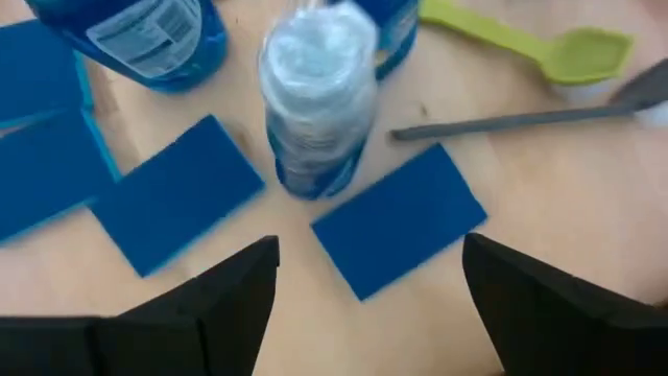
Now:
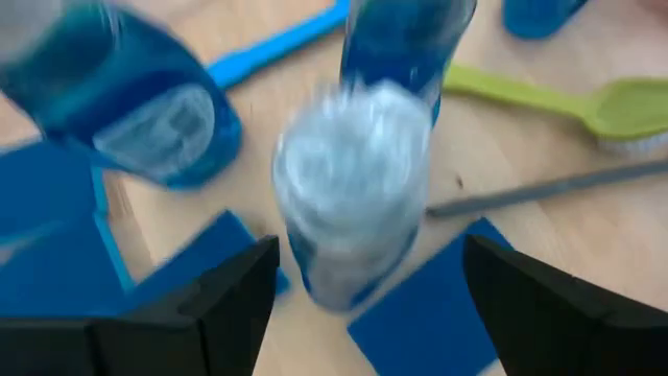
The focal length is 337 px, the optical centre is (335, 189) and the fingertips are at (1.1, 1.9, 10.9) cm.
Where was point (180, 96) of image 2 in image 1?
out of view
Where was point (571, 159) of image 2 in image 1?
[525, 100]
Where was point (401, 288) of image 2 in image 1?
[362, 198]
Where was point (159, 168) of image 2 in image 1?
[146, 68]
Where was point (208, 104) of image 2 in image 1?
[196, 8]
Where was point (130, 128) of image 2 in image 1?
[121, 25]
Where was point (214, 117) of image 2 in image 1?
[201, 22]
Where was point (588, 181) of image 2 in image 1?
[534, 120]
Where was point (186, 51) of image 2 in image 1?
out of view
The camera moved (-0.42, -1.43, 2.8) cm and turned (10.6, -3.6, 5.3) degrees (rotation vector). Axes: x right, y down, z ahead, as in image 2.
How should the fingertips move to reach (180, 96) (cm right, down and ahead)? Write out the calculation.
Same point in image 1: out of view, so can't triangulate
Depth by eye ≈ 16.2 cm
Right of the camera = (x - centre x) × depth / focal length = (180 - 335) × 16.2 / 337 = -7.5 cm
Down from the camera = (y - centre y) × depth / focal length = (96 - 189) × 16.2 / 337 = -4.5 cm
From the fingertips = (right, down, depth) - fingertips = (-7.5, -4.5, 16.2) - (1.1, 1.9, 10.9) = (-8.6, -6.4, 5.3) cm
Would the fingertips close on that exact spot? no
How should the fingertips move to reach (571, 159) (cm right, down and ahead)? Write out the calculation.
Same point in image 1: (525, 100)
Lens distortion: small
Without the rotation = (525, 100) rotated by (-10.6, 3.6, -5.3) degrees = (540, 144)
Disparity in x = 540 - 571 = -31 px
Pixels from centre = 540 - 335 = 205 px
Depth = (focal length × move right - pixels from centre × move ahead) / disparity = (337 × (-0.42) - 205 × 2.8) / (-31) = (-141.54 - 574) / (-31) = -715.54 / (-31) = 23.1 cm
Right of the camera ≈ 16.4 cm
Down from the camera ≈ -2.1 cm
From the fingertips = (right, down, depth) - fingertips = (16.4, -2.1, 23.1) - (1.1, 1.9, 10.9) = (15.3, -4.0, 12.2) cm
Would the fingertips close on that exact spot? no
